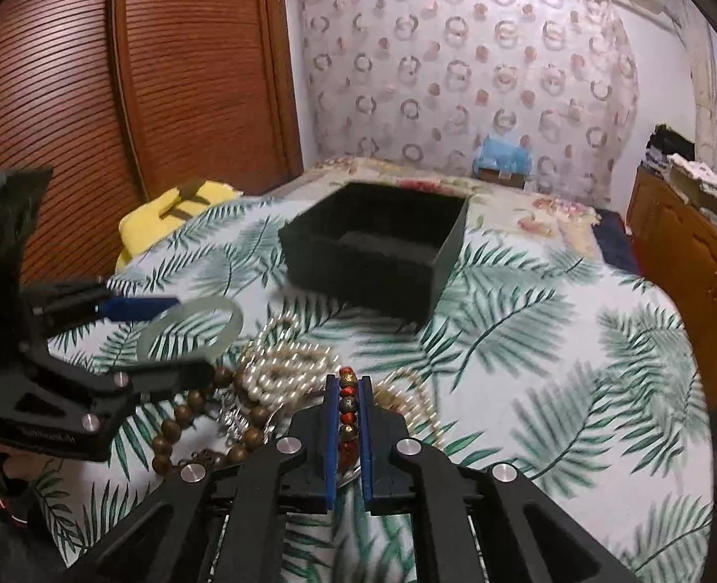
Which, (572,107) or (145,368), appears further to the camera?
(572,107)

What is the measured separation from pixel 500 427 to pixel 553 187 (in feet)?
6.87

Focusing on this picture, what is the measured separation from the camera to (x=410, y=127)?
1.89 metres

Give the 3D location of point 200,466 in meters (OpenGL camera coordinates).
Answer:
(-0.041, -0.045, -0.062)

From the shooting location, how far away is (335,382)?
0.11 m

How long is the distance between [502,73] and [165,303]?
213.0 cm

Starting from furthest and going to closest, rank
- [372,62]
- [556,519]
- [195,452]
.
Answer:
[372,62], [195,452], [556,519]

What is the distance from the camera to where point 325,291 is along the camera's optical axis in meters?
0.25

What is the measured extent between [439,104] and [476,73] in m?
0.35

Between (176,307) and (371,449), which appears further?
(176,307)

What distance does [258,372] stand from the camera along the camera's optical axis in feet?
0.56

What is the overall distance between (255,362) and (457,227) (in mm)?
183

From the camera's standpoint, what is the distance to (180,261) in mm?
334

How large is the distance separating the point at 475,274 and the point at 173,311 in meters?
0.25

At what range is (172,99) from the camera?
2.359ft

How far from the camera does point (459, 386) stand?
18.2 cm

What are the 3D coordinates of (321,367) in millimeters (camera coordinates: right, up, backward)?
(-23, -46, -183)

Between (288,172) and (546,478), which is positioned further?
(288,172)

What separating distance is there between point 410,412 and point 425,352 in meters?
0.05

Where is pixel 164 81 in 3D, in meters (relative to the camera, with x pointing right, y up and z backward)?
(-0.603, 0.681, -0.659)

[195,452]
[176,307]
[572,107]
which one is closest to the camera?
[195,452]

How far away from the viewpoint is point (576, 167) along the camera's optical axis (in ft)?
4.95

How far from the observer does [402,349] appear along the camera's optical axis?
20.9 centimetres
